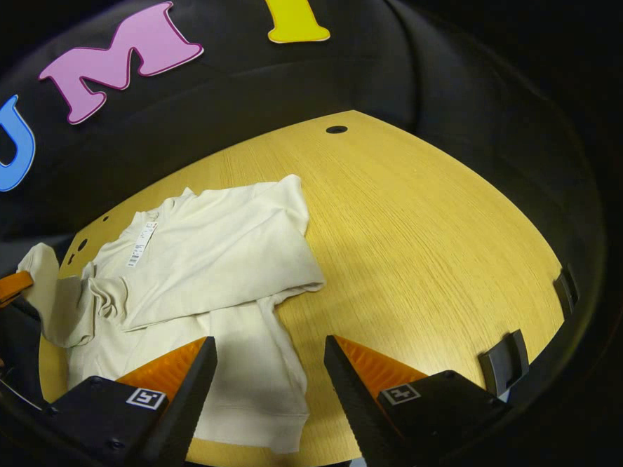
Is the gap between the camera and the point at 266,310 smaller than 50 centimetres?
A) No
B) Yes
B) Yes

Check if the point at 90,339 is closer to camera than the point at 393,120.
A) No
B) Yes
B) Yes

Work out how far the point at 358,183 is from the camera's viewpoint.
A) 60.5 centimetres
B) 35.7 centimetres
B) 35.7 centimetres

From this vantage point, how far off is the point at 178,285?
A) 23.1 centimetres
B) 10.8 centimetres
A) 23.1 centimetres

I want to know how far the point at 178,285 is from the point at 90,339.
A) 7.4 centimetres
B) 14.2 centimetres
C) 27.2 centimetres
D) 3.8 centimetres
C) 27.2 centimetres

